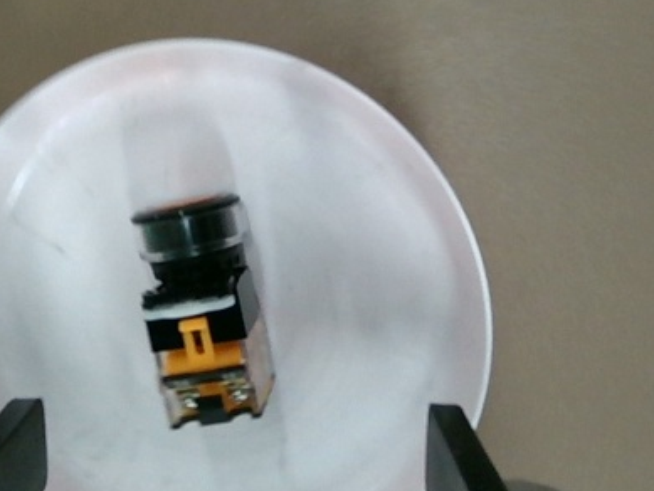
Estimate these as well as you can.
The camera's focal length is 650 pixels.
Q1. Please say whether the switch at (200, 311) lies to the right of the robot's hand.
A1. no

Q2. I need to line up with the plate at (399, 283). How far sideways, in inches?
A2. 1.9 inches to the right

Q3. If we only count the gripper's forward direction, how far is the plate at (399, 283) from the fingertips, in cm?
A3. 5.0 centimetres

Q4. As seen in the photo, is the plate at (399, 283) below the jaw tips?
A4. no

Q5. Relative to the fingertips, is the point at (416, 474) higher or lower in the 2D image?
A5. lower

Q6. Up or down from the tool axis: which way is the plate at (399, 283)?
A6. up

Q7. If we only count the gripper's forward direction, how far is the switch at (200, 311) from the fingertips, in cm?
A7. 2.7 centimetres

